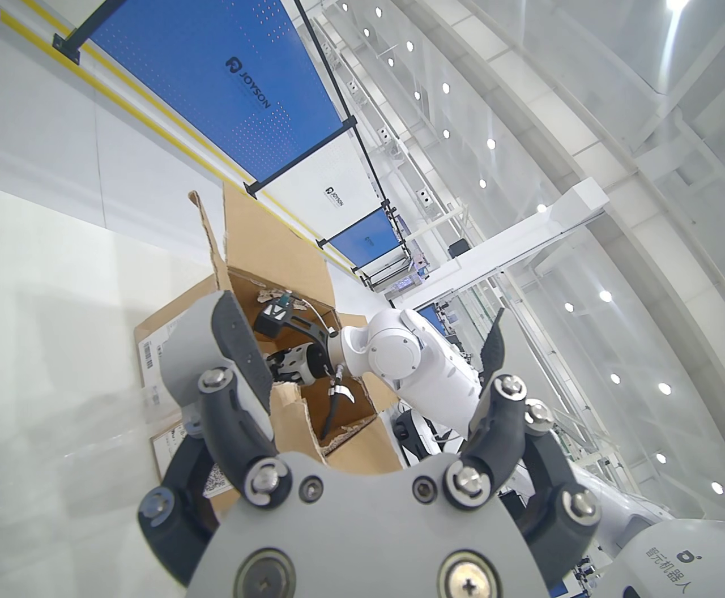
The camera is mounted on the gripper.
1. How far from the camera would you say the box at pixel [272, 255] is?
Roughly 15.9 in.
2. farther from camera: pixel [133, 475] than pixel [262, 122]? True or false?
False.
3. Tell me which of pixel [340, 357] and pixel [598, 362] is more distant from the lens.
It would be pixel [598, 362].
4. Guess how far pixel [634, 460] is from the lens.
Looks like 226.9 in.
